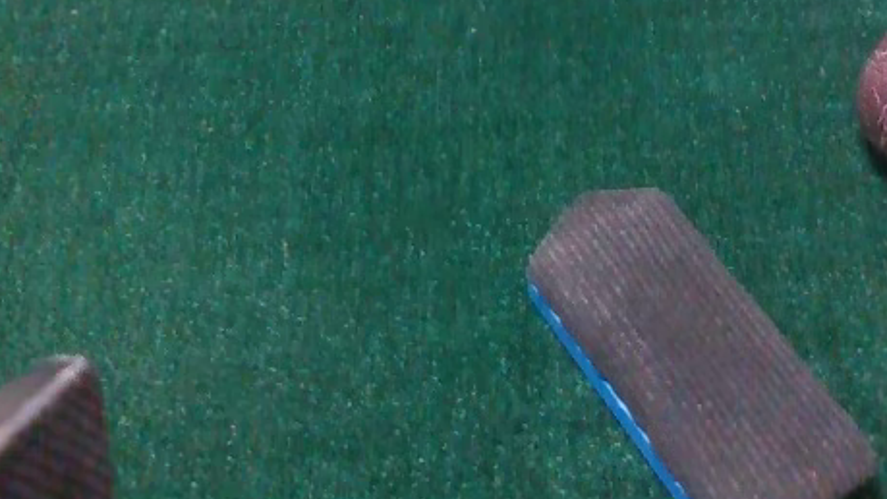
(1) What forward distance along the gripper's axis separates the fingertips from the block at pixel (704, 372)? In millimetres, please. Just the number.
Solution: 187
(2) Could you tell me how far to the left or right the block at pixel (704, 372) is from the fingers? In millimetres, please. Just the number. Positive means left.
Solution: -57
